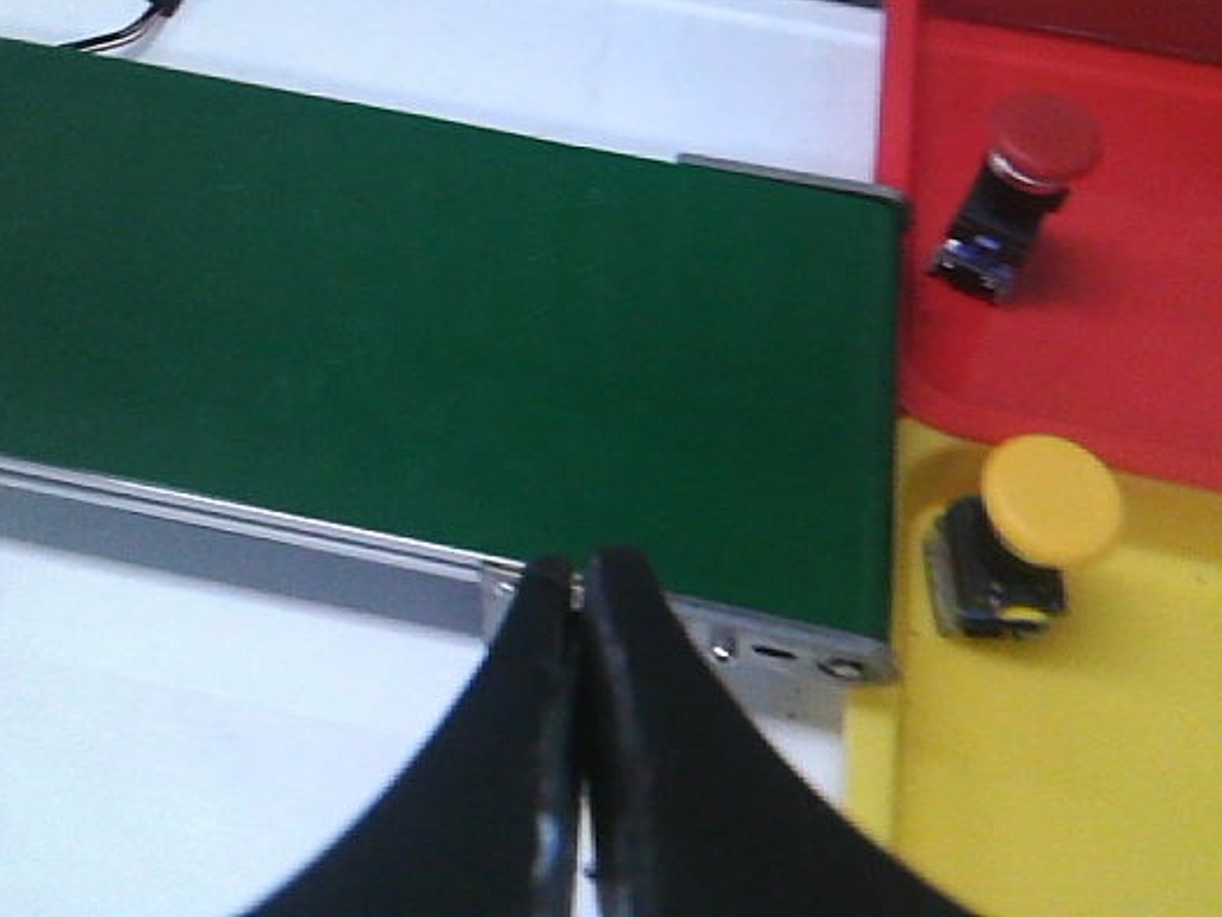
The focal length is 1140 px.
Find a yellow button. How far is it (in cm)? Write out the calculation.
Pixel: (1053, 496)
Edges: (983, 501), (1120, 501)
Size in pixels = 1120 - 983 = 137 px
Physical size: about 3.7 cm
Distance from the camera = focal length * physical size / size in pixels = 1140 * 3.7 / 137 = 30.8 cm
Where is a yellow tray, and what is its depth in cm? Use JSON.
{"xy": [1130, 759], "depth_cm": 35.3}
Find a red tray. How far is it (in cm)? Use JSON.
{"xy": [1160, 336], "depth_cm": 43.8}
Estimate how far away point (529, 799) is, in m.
0.07
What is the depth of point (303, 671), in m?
0.36
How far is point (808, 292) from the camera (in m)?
0.36
